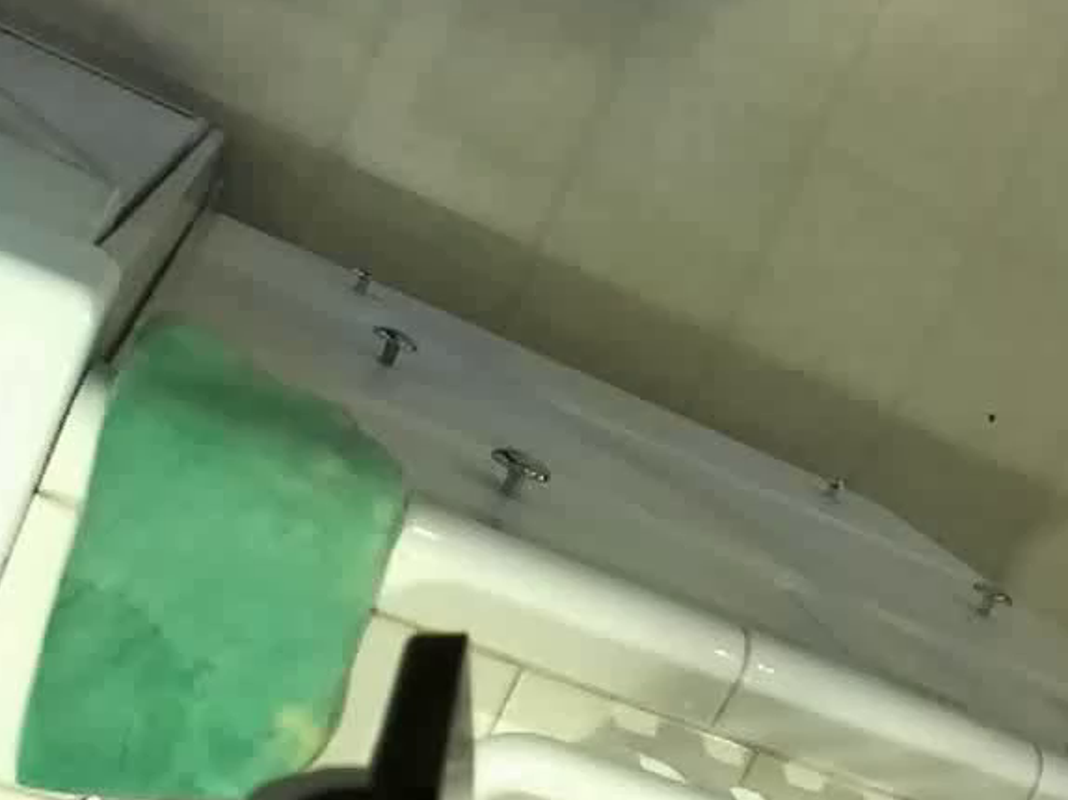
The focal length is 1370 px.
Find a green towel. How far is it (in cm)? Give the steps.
Pixel: (246, 506)
Opposite edges: (163, 798), (276, 382)
Size in pixels = √((276 − 163)² + (798 − 382)²) = 431 px
Actual size ≈ 16.2 cm
Distance = focal length × actual size / size in pixels = 1370 × 16.2 / 431 = 51.5 cm
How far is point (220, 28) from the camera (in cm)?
127.7
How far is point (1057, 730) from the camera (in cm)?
68.1
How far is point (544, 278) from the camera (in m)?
1.41
